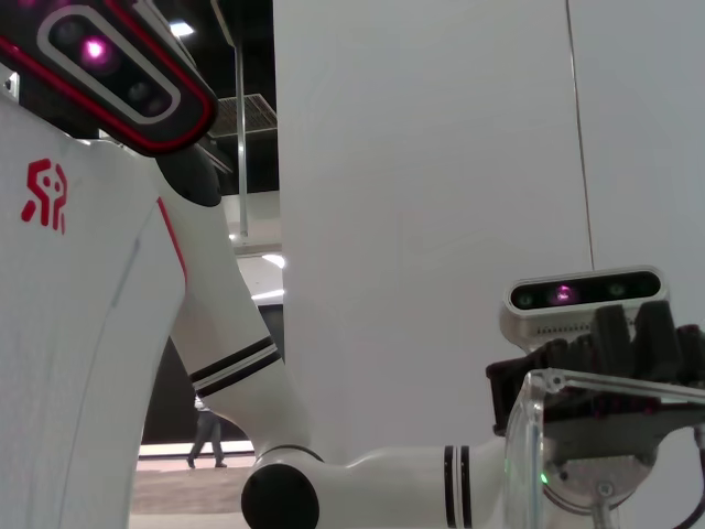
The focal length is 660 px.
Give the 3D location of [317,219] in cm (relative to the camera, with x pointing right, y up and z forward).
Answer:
(-5.3, 6.0, 83.4)

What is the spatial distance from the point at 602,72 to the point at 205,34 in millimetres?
3068

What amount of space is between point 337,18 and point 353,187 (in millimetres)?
232

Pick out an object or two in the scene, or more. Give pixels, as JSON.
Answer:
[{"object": "glasses", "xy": [537, 441]}]

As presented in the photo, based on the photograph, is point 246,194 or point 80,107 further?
point 246,194

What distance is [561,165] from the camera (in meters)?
0.793

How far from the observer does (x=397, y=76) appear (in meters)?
0.850

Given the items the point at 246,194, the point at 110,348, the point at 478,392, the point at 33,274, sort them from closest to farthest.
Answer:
the point at 33,274 < the point at 110,348 < the point at 478,392 < the point at 246,194

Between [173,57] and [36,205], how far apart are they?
3.22 inches

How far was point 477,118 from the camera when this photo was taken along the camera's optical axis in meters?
0.821

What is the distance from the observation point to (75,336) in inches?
11.31

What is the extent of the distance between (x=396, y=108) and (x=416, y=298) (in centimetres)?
24.3

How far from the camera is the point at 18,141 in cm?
25.2

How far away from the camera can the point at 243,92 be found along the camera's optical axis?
363.8 centimetres

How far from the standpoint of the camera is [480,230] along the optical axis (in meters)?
0.796

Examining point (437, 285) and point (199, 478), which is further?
point (199, 478)

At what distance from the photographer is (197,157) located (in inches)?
17.88

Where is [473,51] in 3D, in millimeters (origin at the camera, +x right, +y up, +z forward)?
(141, 270, 838)
